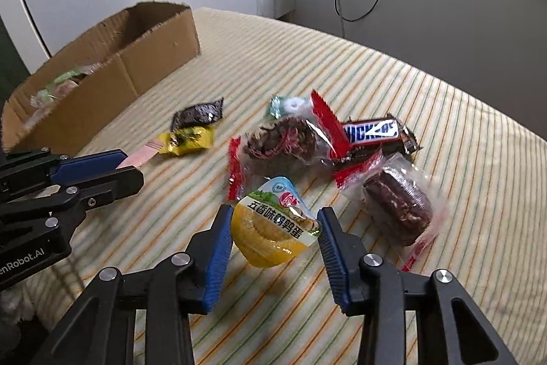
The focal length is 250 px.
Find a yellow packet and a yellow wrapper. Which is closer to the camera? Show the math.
Yellow packet: at (272, 223), depth ≈ 10.6 cm
Yellow wrapper: at (181, 141), depth ≈ 18.8 cm
Comparison: 10.6 < 18.8
Closer to the camera: yellow packet
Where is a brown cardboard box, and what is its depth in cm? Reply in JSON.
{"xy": [145, 42], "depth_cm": 20.7}
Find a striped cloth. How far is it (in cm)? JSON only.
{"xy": [275, 350], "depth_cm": 10.1}
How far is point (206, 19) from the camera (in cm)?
35.5
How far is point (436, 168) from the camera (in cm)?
16.3
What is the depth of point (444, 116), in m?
0.194
